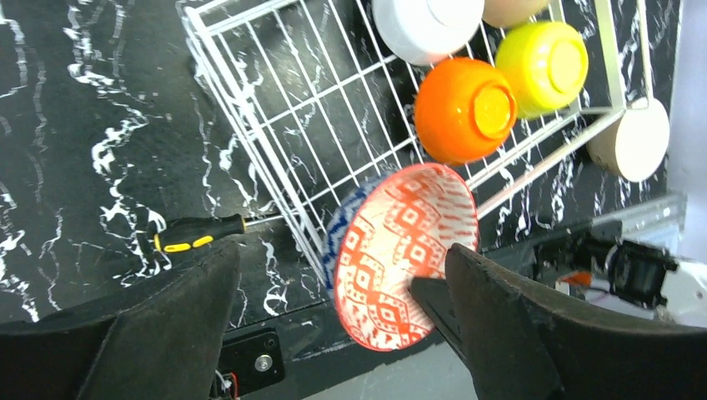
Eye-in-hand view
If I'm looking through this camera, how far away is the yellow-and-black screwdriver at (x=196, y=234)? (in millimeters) 344 millimeters
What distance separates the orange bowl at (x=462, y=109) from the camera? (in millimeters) 353 millimeters
